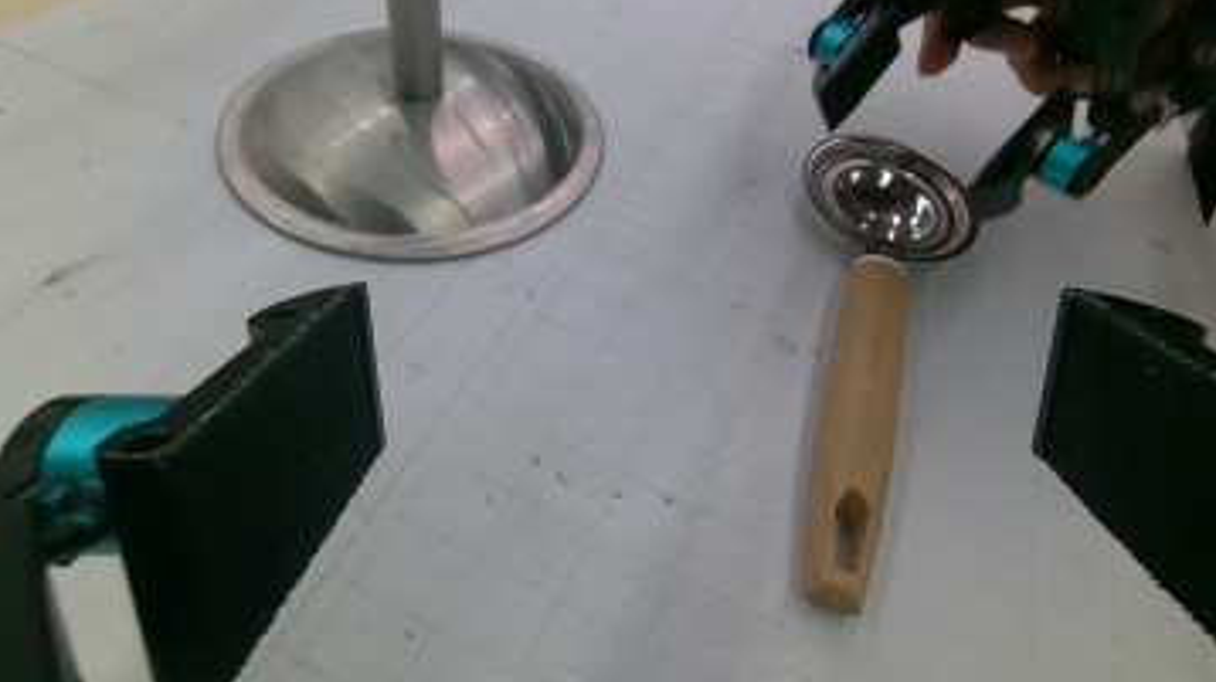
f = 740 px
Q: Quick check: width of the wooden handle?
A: 0.022 m
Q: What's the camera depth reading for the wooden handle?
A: 0.233 m
